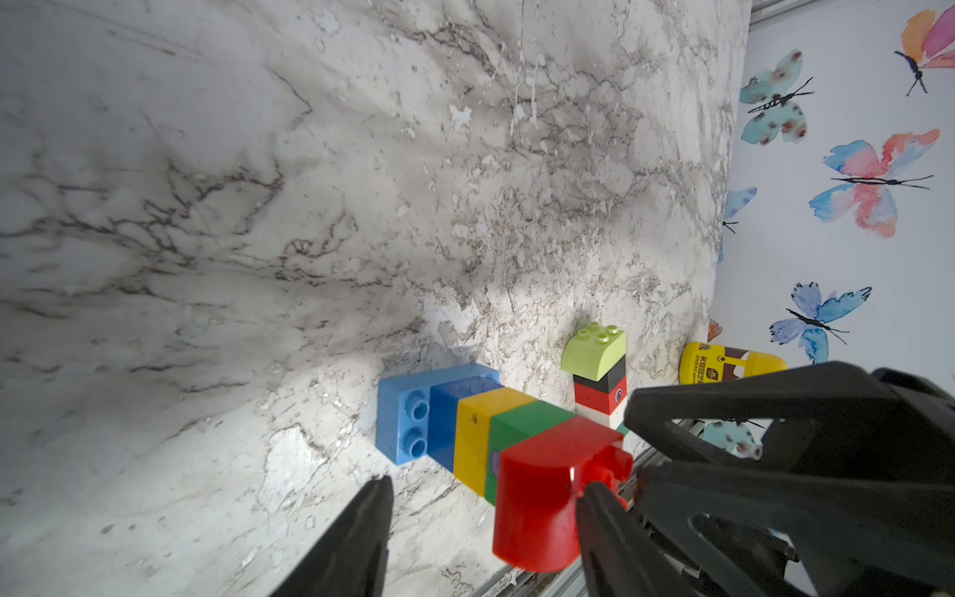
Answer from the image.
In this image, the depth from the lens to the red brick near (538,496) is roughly 0.10 m.
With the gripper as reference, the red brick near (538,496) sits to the right.
